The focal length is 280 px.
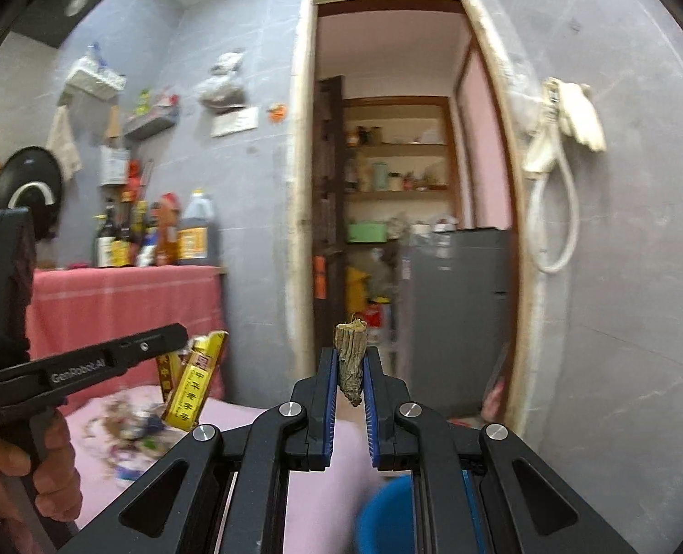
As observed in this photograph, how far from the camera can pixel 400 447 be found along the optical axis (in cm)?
6.6

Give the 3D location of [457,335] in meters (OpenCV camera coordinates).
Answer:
(0.489, 0.246, 1.094)

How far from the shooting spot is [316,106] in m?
0.920

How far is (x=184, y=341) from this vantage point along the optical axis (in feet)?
0.575

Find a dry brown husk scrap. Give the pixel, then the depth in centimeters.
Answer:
(351, 366), 11.0 centimeters

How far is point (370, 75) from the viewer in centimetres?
190.1

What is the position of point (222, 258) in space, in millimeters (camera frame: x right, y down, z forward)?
(-380, -61, 843)

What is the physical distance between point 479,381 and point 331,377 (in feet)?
4.086

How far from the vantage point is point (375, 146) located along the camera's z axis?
78.15 inches

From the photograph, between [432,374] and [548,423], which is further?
[432,374]

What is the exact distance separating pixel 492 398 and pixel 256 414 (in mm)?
1048

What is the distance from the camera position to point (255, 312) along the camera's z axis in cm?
83.4

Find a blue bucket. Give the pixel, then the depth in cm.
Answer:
(389, 521), 29.0 cm

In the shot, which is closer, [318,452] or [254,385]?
[318,452]

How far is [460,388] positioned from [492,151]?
1238mm

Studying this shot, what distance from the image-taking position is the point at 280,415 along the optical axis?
72mm

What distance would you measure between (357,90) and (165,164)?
1725 millimetres

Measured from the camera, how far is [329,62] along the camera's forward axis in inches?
67.21

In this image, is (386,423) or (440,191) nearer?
(386,423)
